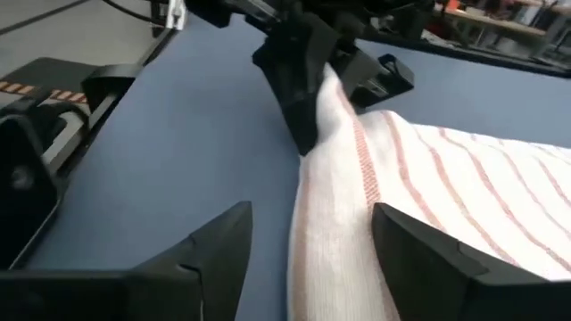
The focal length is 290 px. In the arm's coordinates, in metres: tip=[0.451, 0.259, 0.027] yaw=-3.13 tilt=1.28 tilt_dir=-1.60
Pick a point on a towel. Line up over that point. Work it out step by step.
Towel: pixel (478, 184)
Going straight down, the gripper lands at: (304, 250)
Error right in the image ≈ 0.134 m
Error up in the image ≈ 0.079 m
Image right, in the arm's axes = (cos(yaw), sin(yaw)) = (cos(-3.13), sin(-3.13)) = (-1.000, -0.012)
Image up, in the arm's axes = (-sin(yaw), cos(yaw)) = (0.012, -1.000)
Move = error right × image right + error up × image up = 0.134 × (-1.000, -0.012) + 0.079 × (0.012, -1.000) = (-0.133, -0.081) m
Goal = tip + move = (0.451, 0.259) + (-0.133, -0.081) = (0.318, 0.178) m
Length of the move = √((-0.133)² + (-0.081)²) = 0.156 m
Already lined up (within 0.02 m)? 0.156 ≥ 0.02, so no
